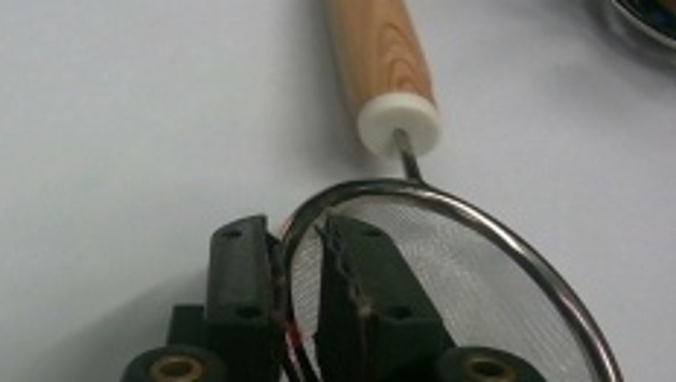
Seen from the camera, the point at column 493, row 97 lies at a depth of 20.2 centimeters.
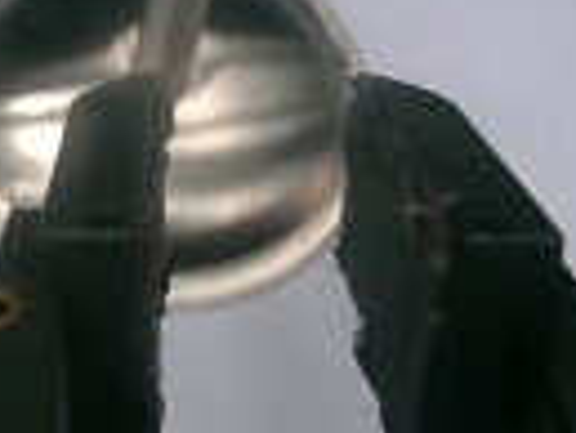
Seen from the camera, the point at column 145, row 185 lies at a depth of 8.3 centimeters.
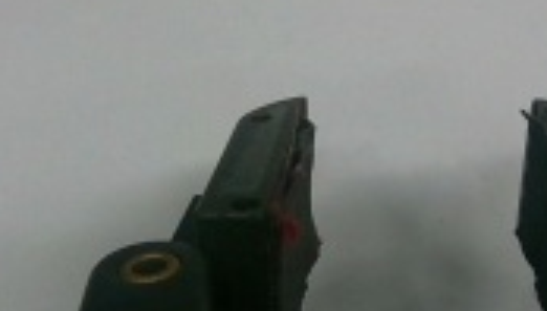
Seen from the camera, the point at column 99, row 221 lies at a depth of 12.8 centimeters.
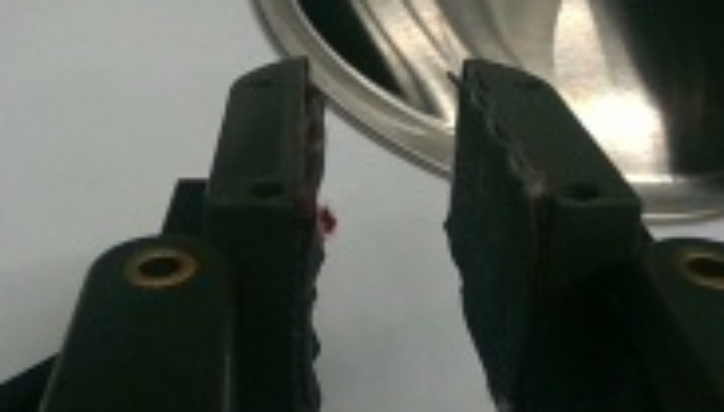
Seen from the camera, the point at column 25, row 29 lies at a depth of 17.6 centimeters.
